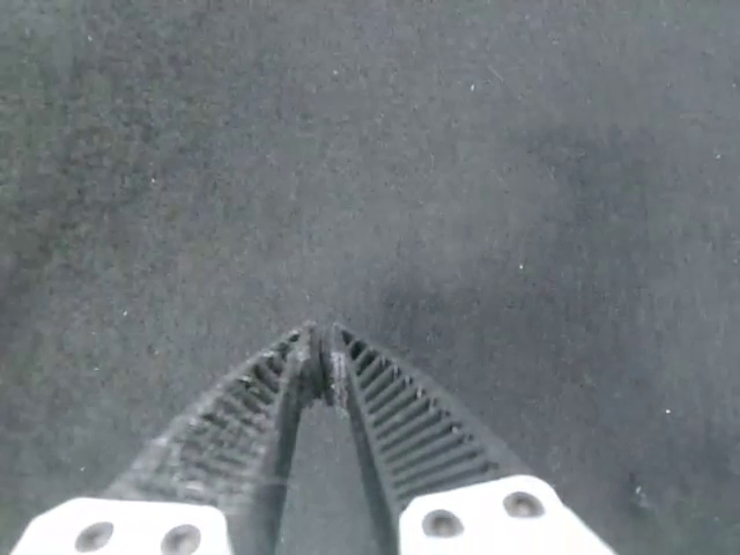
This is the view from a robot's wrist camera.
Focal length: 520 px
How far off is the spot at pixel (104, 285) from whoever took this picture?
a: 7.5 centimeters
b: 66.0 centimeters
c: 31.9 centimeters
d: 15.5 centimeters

d

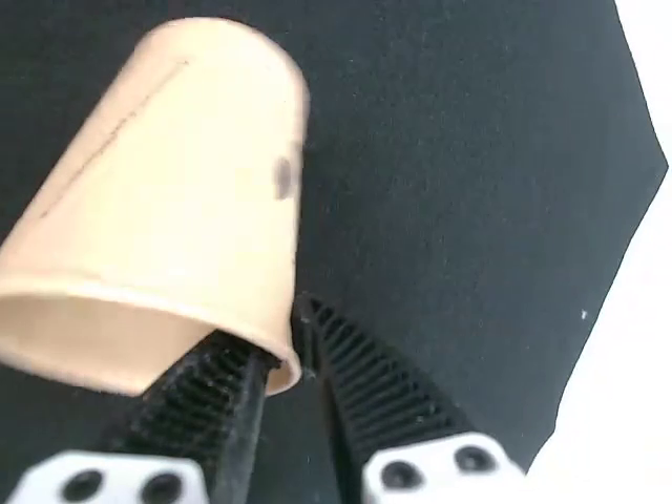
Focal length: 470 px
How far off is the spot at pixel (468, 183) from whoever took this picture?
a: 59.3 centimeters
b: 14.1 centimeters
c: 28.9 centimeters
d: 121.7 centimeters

c

